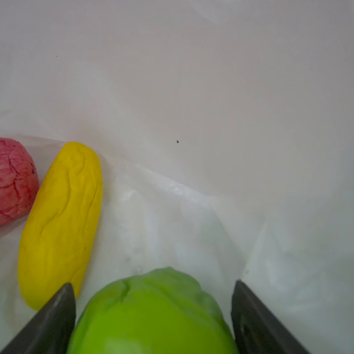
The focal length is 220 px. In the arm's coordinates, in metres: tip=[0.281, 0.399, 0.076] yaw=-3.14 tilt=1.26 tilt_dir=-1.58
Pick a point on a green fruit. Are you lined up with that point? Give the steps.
Green fruit: at (151, 315)
Where the gripper would land if lowered straight down: (150, 295)
Gap right in the picture ≈ 0.000 m
Gap up in the picture ≈ -0.012 m
Picture right, in the arm's axes = (cos(yaw), sin(yaw)) = (cos(-3.14), sin(-3.14)) = (-1.000, -0.002)
Picture up, in the arm's axes = (-sin(yaw), cos(yaw)) = (0.002, -1.000)
Move = gap right × picture right + gap up × picture up = 0.000 × (-1.000, -0.002) + (-0.012) × (0.002, -1.000) = (0.000, 0.012) m
Target = tip + move = (0.281, 0.399) + (0.000, 0.012) = (0.281, 0.411) m
Distance to move = √(0.000² + 0.012²) = 0.012 m
Lined up (within 0.02 m)? 0.012 < 0.02, so yes
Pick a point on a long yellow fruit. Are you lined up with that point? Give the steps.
Long yellow fruit: at (62, 220)
Where the gripper would land if lowered straight down: (150, 295)
Gap right in the picture ≈ -0.062 m
Gap up in the picture ≈ 0.056 m
Picture right, in the arm's axes = (cos(yaw), sin(yaw)) = (cos(-3.14), sin(-3.14)) = (-1.000, -0.002)
Picture up, in the arm's axes = (-sin(yaw), cos(yaw)) = (0.002, -1.000)
Move = gap right × picture right + gap up × picture up = -0.062 × (-1.000, -0.002) + 0.056 × (0.002, -1.000) = (0.062, -0.056) m
Target = tip + move = (0.281, 0.399) + (0.062, -0.056) = (0.343, 0.343) m
Distance to move = √(0.062² + (-0.056)²) = 0.084 m
Lined up (within 0.02 m)? 0.084 ≥ 0.02, so no
